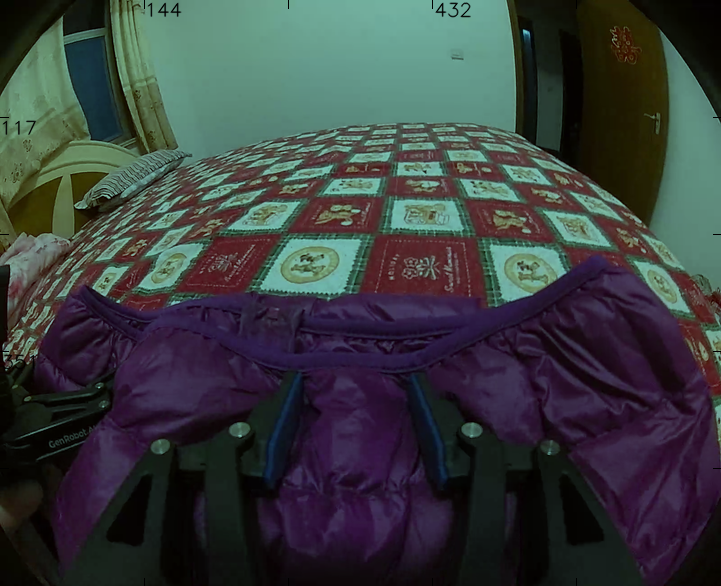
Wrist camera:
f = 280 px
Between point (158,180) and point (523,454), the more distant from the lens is point (158,180).
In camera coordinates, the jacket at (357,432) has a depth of 9.3cm.
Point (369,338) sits 13.2cm from the camera.
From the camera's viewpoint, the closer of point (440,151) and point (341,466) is point (341,466).
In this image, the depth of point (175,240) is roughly 36.4cm.
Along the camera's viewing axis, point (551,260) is 20.6cm out.
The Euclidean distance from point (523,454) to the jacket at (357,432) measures 5.8cm.
